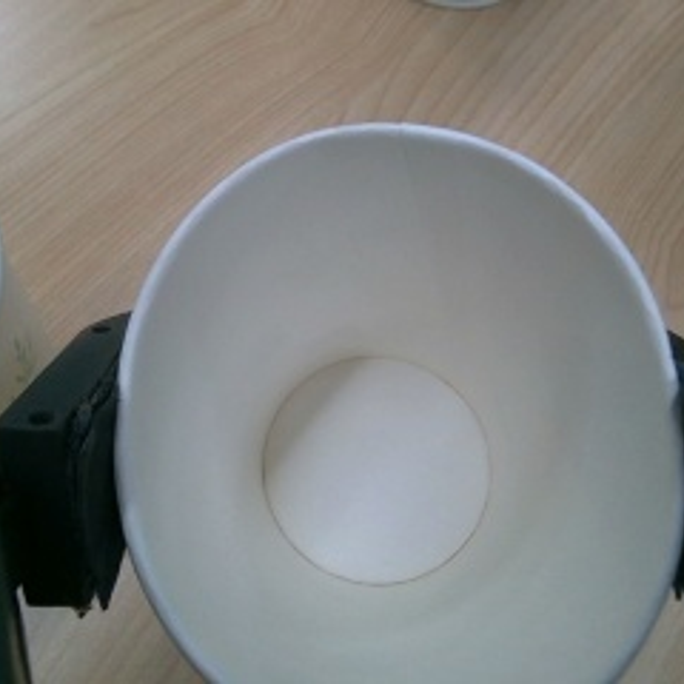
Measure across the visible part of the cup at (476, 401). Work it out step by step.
True size ≈ 6.8 cm
Opposite edges: (120, 405), (673, 400)
Apparent size = √((673 - 120)² + (405 - 400)²) = 553 px
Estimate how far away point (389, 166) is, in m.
0.088
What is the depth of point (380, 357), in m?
0.142
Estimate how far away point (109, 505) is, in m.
0.075
